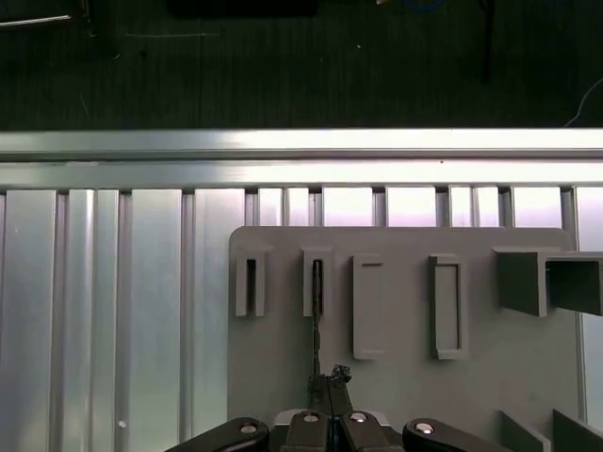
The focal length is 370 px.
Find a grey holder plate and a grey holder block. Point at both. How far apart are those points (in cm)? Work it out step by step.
Grey holder plate: pixel (424, 331), depth: about 22.0 cm
Grey holder block: pixel (448, 313), depth: about 21.2 cm
Gap in the image plane: about 1.7 cm
Depth gap = 22.0 - 21.2 = 0.8 cm
Total distance = sqrt(gap in the image plane^2 + depth gap^2) = sqrt(1.7^2 + 0.8^2) = 1.9 cm
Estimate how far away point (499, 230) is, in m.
0.225
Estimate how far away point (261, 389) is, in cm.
21.9
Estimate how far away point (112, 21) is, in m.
1.075
